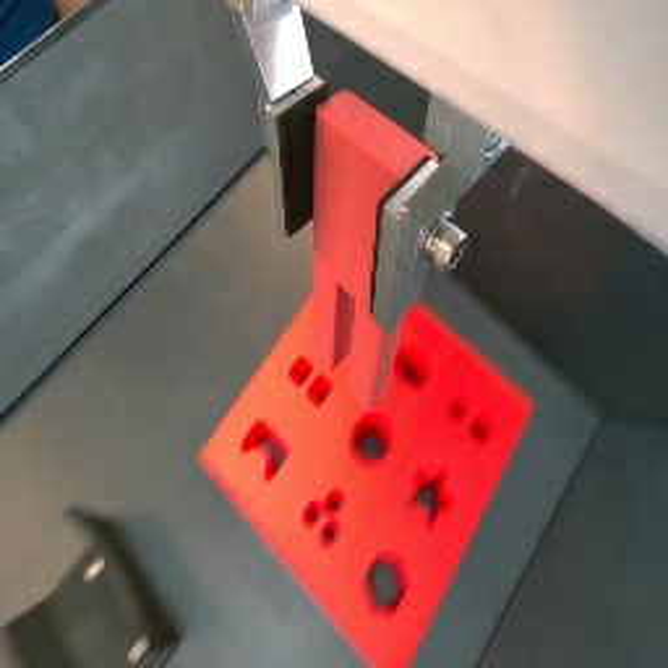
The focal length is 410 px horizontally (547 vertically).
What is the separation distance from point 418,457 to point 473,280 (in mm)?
185

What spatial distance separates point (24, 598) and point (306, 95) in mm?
479

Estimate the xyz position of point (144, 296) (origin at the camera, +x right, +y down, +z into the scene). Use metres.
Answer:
(-0.229, -0.036, 0.512)

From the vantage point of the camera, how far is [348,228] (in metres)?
0.140

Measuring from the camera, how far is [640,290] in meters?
0.351

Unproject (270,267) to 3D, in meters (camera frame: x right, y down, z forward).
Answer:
(-0.071, -0.063, 0.515)

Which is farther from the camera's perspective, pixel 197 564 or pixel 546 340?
pixel 546 340

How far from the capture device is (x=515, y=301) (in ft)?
1.467

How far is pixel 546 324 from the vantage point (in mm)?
432

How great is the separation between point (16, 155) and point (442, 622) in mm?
579

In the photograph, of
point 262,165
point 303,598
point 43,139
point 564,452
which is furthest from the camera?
point 262,165

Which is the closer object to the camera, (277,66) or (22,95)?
(277,66)

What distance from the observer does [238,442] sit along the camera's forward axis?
39.4cm

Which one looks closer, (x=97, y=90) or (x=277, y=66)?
(x=277, y=66)

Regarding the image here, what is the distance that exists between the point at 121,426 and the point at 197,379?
92 millimetres

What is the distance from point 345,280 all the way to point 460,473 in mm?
272

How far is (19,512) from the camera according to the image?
43.2cm

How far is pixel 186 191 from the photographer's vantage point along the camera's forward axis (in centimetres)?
53.4

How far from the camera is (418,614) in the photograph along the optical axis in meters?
0.338

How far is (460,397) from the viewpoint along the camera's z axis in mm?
398

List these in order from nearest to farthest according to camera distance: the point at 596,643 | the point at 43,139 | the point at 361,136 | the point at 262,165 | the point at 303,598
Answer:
the point at 361,136 < the point at 596,643 < the point at 303,598 < the point at 43,139 < the point at 262,165

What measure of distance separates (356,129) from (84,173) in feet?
1.550

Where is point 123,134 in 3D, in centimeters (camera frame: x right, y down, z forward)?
(-24.8, -18.4, 49.5)
